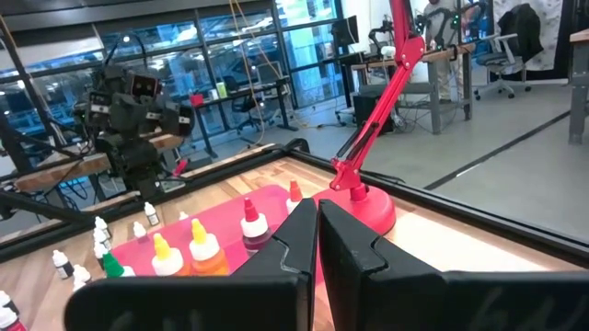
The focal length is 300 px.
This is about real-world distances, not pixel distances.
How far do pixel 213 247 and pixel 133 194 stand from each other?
529 millimetres

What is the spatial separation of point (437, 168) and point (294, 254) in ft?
8.102

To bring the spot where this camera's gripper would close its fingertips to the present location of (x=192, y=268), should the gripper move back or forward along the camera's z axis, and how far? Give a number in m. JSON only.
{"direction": "forward", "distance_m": 0.214}

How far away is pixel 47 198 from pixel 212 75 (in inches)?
113.54

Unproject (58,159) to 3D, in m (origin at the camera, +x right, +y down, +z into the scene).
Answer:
(-1.292, -0.029, 1.639)

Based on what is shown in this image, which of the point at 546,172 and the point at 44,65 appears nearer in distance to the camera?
the point at 546,172

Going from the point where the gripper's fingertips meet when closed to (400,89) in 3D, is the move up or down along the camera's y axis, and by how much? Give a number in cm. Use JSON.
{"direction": "up", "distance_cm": 13.3}

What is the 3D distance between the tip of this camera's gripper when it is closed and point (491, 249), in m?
0.323

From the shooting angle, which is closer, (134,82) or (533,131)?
(134,82)

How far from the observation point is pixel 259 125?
4.371 m

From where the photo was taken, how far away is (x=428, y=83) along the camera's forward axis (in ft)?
9.905

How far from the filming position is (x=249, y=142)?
389.1 cm

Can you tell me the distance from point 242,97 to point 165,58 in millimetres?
1074

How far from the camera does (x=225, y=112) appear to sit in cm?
416.6

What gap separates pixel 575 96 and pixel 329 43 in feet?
9.745

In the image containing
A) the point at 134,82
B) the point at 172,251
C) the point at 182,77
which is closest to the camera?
the point at 172,251

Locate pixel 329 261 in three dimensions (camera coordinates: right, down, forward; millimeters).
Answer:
(11, 28, 86)

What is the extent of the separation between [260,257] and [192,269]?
293 mm

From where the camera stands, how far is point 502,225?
0.356 meters

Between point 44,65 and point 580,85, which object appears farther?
point 44,65

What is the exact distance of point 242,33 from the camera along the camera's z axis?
4005 millimetres

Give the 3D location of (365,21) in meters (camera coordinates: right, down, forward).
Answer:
(0.956, -1.864, 3.877)

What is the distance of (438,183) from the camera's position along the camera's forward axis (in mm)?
2069

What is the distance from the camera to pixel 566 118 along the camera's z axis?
2642 millimetres

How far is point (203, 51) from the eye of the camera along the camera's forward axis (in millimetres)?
3881

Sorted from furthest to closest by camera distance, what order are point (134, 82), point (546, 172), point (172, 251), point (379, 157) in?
point (379, 157) → point (546, 172) → point (134, 82) → point (172, 251)

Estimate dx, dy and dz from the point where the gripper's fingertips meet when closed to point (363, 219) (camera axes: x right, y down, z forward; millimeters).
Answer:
(87, 56, 300)
